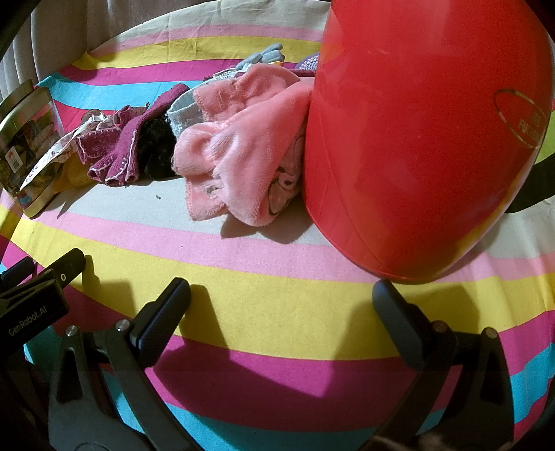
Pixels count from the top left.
1. How far from the spot at (455, 318) is the spot at (321, 350)? (in centimetres) Number only.
9
2. Could you tell me how far apart the spot at (338, 235) and the spot at (373, 173) really are? (in centimetres) Number only.
4
3. How far does the spot at (321, 350) lie from the point of view of this shot? (in centimetres) Number only.
9
4. How far is the spot at (326, 77) located from the spot at (117, 326)? (in centimetres) Number only.
14
5. What depth would a depth sensor at the camera report for the spot at (227, 238)? (in centimetres) Number only.
13
6. Let me know the depth of the spot at (117, 326). (in centimetres) Number only.
6
7. the depth at the spot at (455, 318)? (in centimetres) Number only.
9
8. Which object, the spot at (338, 235) or the spot at (326, 77), has more distance to the camera?
spot at (338, 235)
